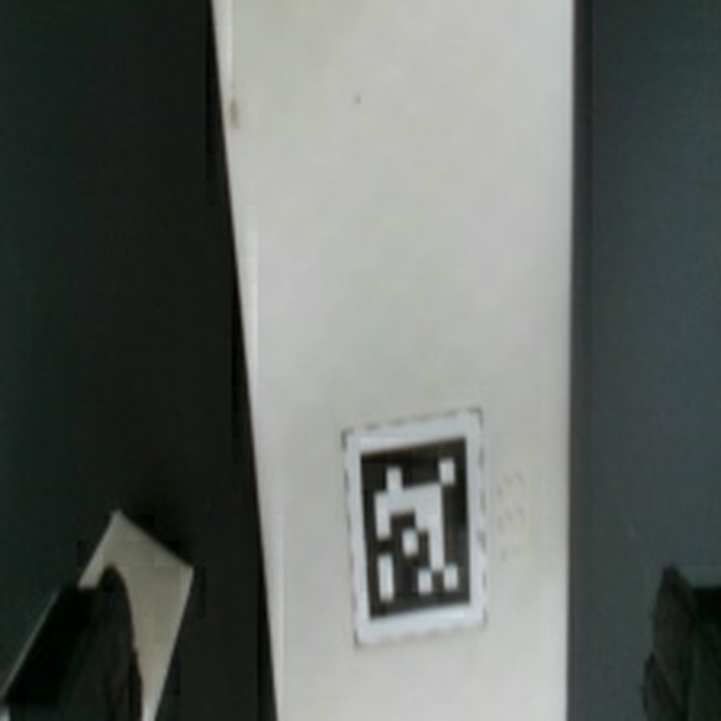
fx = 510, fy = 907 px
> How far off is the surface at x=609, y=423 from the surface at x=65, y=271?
about 133mm
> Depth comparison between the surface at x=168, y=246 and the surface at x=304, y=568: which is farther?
the surface at x=168, y=246
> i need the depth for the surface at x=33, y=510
about 127mm
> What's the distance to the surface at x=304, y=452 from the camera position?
about 93mm
